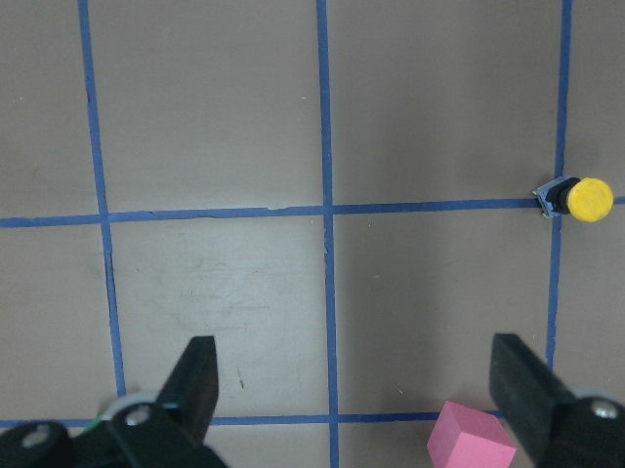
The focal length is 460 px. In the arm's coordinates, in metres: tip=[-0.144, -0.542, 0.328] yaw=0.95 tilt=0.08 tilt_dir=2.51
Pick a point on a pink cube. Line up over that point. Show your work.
Pink cube: pixel (470, 438)
Going straight down, the gripper lands at: (338, 229)
Offset right in the picture ≈ 0.129 m
Offset up in the picture ≈ -0.206 m
Picture right, in the arm's axes = (cos(yaw), sin(yaw)) = (cos(0.95), sin(0.95)) = (0.582, 0.813)
Picture up, in the arm's axes = (-sin(yaw), cos(yaw)) = (-0.813, 0.582)
Move = offset right × picture right + offset up × picture up = 0.129 × (0.582, 0.813) + (-0.206) × (-0.813, 0.582) = (0.243, -0.015) m
Target = tip + move = (-0.144, -0.542) + (0.243, -0.015) = (0.099, -0.557) m
Distance to move = √(0.243² + (-0.015)²) = 0.243 m
Lined up before moving (within 0.02 m)? 0.243 ≥ 0.02, so no
